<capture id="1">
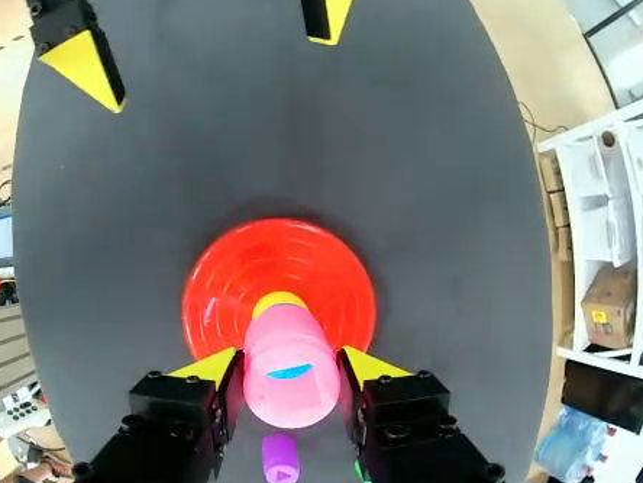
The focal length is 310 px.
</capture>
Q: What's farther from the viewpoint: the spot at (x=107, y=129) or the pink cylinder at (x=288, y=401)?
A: the spot at (x=107, y=129)
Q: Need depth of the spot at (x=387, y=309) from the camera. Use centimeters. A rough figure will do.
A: 29 cm
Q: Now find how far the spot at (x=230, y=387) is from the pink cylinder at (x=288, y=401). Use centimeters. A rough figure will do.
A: 2 cm
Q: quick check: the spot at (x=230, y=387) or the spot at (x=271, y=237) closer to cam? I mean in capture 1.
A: the spot at (x=230, y=387)
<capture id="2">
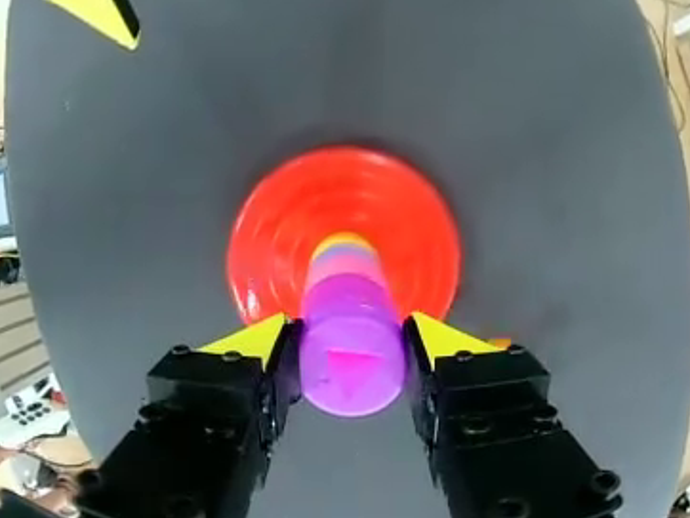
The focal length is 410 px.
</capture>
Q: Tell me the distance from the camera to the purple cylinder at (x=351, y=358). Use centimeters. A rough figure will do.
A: 10 cm
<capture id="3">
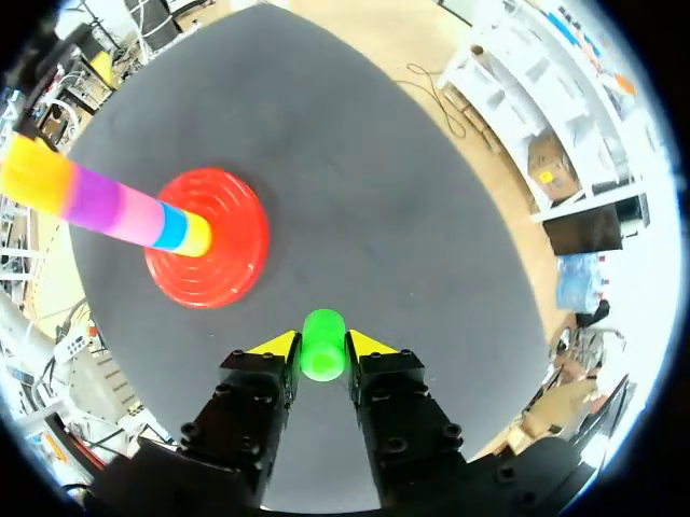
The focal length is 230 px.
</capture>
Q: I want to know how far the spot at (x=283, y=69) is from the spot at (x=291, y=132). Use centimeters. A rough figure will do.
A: 14 cm
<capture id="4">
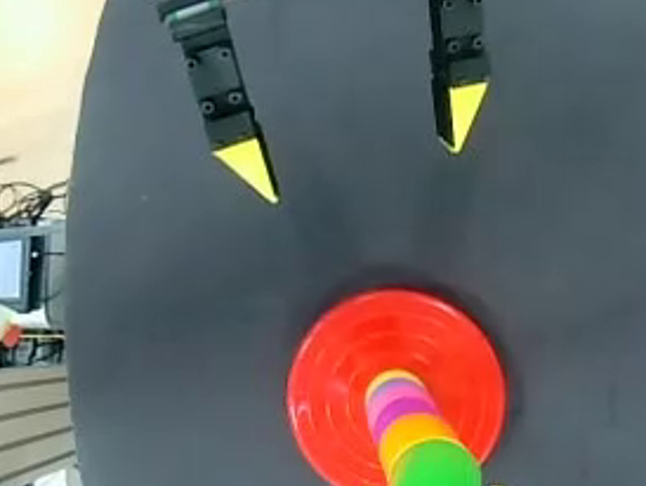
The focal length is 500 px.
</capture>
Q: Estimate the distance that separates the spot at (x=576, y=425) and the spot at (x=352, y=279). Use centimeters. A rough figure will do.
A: 23 cm
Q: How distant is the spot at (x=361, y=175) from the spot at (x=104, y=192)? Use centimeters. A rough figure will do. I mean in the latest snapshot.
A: 24 cm
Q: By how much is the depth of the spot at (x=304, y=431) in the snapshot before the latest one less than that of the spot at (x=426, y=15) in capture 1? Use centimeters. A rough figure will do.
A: 7 cm
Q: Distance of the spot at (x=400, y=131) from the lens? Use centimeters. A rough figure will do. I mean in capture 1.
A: 30 cm
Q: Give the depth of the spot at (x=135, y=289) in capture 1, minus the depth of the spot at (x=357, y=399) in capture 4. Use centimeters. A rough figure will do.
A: -12 cm
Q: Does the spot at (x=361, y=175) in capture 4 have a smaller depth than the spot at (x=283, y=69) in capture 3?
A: no
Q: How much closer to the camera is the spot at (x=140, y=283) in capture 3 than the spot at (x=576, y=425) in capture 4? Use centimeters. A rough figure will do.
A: 12 cm
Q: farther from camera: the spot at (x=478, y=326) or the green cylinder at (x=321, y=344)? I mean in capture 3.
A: the spot at (x=478, y=326)
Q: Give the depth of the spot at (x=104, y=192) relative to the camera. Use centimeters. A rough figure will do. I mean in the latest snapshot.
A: 44 cm
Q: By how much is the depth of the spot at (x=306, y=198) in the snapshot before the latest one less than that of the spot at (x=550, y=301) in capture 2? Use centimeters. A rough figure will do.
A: 5 cm
